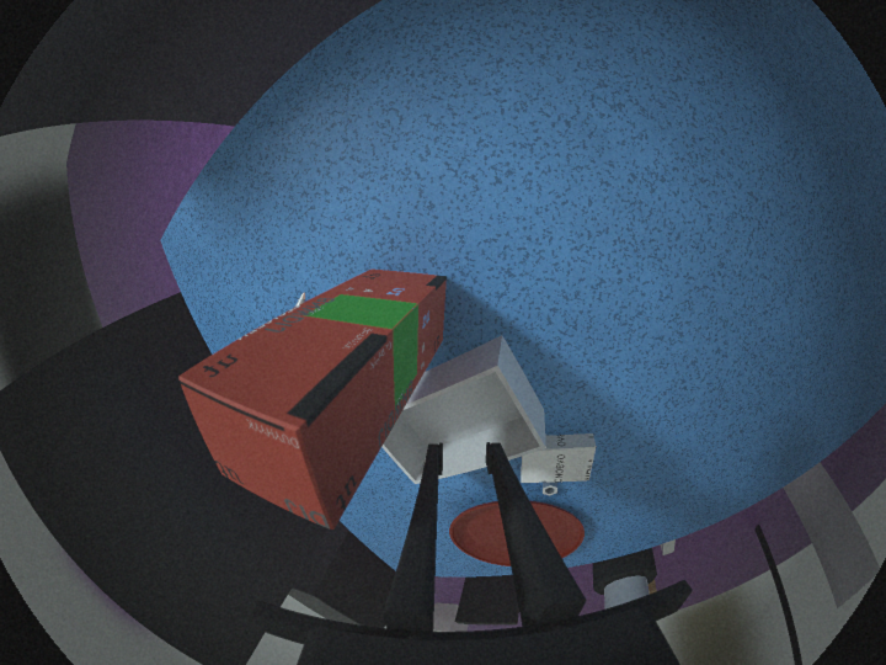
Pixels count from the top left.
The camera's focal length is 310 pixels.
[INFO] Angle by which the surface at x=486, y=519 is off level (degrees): 0 deg
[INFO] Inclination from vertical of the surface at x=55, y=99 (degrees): 0 deg
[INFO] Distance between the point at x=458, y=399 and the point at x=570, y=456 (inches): 4 in
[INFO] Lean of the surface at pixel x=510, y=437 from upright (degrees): 0 deg
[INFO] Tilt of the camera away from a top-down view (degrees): 27 deg
